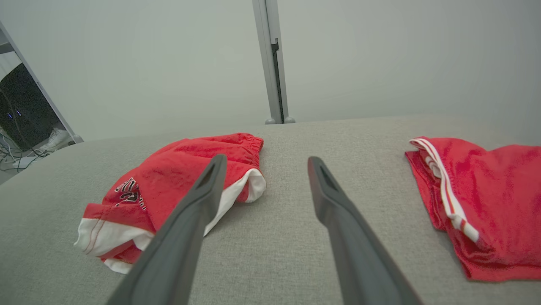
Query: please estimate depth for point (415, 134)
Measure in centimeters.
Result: ~34.7 centimeters
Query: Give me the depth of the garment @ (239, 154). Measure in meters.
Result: ~0.277 meters
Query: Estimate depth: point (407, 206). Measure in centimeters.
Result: ~22.6 centimeters
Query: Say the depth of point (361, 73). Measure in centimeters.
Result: ~62.3 centimeters
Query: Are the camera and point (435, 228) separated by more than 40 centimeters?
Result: No
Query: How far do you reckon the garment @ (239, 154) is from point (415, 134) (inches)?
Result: ~11.7 inches
